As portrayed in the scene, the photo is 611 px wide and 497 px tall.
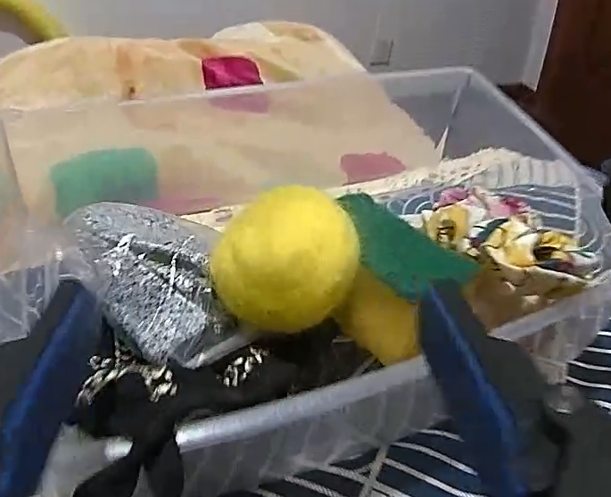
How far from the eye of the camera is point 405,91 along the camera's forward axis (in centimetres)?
28.5

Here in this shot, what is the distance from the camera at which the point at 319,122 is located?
278mm

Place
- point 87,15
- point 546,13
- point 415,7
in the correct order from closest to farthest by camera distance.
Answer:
point 87,15, point 415,7, point 546,13

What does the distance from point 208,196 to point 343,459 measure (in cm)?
14.9

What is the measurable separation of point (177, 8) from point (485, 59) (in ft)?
4.402

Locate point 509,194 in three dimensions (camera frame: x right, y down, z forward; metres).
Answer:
(0.112, -0.026, 0.285)

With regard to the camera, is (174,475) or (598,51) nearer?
(174,475)

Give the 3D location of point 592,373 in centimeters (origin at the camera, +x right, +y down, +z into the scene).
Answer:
(14.2, 6.7, 24.2)

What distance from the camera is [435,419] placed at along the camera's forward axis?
0.212 meters

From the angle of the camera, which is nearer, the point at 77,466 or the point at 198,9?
the point at 77,466

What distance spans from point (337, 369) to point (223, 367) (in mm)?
41

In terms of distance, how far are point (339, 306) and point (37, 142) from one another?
151 mm

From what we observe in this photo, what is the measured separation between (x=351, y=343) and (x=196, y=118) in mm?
131

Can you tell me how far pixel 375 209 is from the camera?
20.0 centimetres

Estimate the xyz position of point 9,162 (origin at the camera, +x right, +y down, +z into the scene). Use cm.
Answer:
(-13.0, -3.4, 21.4)

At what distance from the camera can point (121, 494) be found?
0.398 ft

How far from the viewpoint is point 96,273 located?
0.575 feet

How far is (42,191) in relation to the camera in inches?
9.44

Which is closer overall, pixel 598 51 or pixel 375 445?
pixel 375 445

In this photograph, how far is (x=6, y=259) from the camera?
0.185 metres

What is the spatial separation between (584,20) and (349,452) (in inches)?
89.50

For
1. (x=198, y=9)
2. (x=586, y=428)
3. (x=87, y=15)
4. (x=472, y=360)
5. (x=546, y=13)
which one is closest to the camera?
(x=586, y=428)

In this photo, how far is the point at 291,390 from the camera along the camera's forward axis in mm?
167
